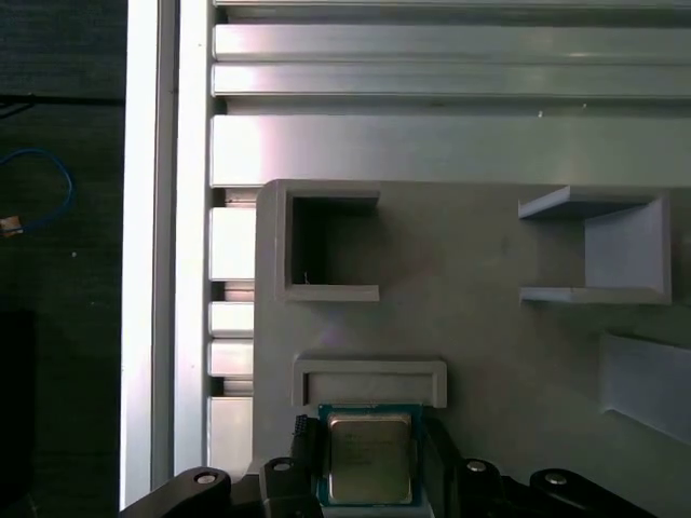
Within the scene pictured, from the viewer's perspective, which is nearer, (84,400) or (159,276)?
(159,276)

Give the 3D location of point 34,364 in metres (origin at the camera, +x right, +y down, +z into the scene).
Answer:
(-0.746, 0.239, 1.010)

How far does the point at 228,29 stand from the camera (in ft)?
0.60

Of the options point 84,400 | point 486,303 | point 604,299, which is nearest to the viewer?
point 604,299

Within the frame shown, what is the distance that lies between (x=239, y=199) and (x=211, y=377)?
7.7 centimetres

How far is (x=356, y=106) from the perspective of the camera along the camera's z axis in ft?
0.60

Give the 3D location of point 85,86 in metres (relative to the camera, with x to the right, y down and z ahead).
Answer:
(-0.641, -0.438, 1.041)

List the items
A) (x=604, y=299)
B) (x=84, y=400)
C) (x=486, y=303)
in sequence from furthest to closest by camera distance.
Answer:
(x=84, y=400) → (x=486, y=303) → (x=604, y=299)

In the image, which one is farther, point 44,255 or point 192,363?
point 44,255

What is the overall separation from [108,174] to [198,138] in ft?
3.32

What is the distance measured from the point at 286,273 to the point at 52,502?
1.23 metres

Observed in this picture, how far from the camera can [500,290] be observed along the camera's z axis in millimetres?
174

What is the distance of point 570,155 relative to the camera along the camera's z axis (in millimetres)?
181

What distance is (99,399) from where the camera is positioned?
100.7 centimetres

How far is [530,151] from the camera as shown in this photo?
0.595ft

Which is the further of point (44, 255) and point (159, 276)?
point (44, 255)

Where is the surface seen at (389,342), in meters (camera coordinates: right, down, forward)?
(0.018, 0.032, 0.173)

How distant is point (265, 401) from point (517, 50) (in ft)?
0.60

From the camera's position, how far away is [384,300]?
0.17 meters

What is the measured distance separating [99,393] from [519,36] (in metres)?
1.13

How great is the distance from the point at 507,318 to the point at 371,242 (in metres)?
0.06

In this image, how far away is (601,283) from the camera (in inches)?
6.44

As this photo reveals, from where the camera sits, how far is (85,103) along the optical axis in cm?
100.1
